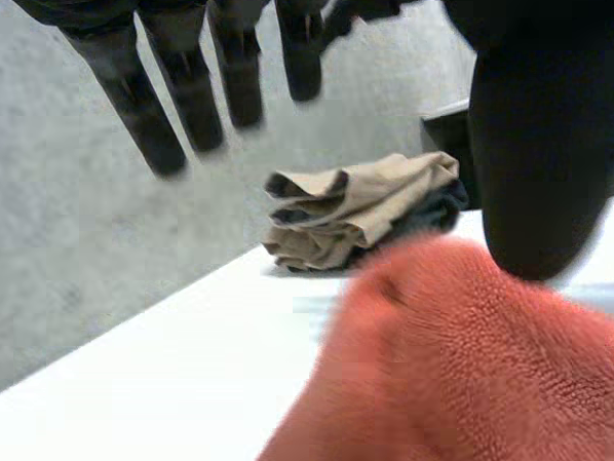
1. Find the distance between the folded beige garment at [355, 204] and the camera.
Approximately 0.476 meters
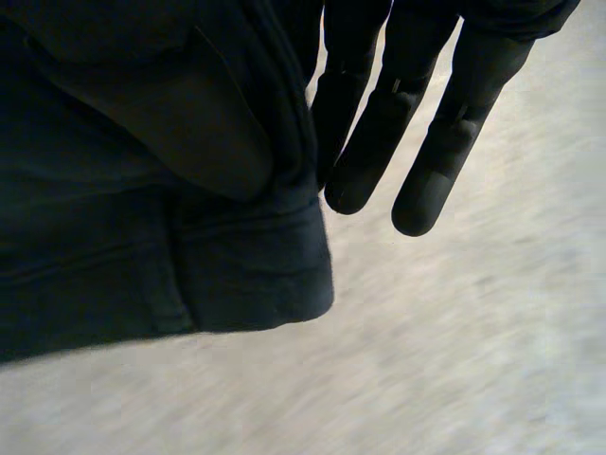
2. Find the distance between the spot at pixel [584, 200] and the camera.
Approximately 0.766 meters
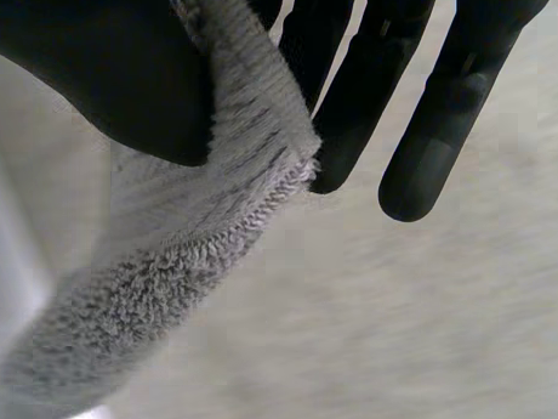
3. Find the distance between the spot at pixel [168, 355] and the camera.
Approximately 0.553 meters
